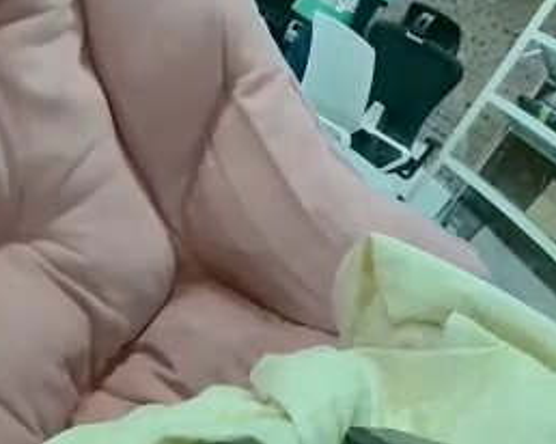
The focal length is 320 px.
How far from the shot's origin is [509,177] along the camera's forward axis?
1868 mm

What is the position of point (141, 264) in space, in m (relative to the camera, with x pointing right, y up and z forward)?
(-0.126, -0.036, 0.289)

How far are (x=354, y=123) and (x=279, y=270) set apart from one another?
1265 mm

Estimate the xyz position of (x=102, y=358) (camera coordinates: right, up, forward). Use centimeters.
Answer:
(-15.4, -11.3, 25.1)

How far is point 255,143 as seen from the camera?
0.325m

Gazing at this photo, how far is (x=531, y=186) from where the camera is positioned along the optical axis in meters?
1.755

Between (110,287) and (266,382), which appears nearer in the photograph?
(266,382)

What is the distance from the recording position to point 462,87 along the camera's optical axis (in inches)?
84.71

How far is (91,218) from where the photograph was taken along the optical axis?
0.255 m

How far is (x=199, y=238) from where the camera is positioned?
338mm

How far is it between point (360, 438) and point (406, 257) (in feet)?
0.360

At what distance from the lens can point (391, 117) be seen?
150.2 cm

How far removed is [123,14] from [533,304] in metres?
2.364

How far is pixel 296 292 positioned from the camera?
33.1 cm

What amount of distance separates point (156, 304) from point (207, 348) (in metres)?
0.066

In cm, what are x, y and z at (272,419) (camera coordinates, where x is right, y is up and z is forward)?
(-0.3, -6.2, 9.1)

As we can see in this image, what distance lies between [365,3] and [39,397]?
72.77 inches

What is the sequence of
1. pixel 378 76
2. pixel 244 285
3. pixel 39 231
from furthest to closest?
1. pixel 378 76
2. pixel 244 285
3. pixel 39 231

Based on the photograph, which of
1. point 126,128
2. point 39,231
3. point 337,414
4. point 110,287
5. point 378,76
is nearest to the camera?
point 337,414

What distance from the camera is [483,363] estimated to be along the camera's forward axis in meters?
0.118

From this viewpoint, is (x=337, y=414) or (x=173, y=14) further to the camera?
(x=173, y=14)

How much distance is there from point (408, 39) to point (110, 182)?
4.888 ft
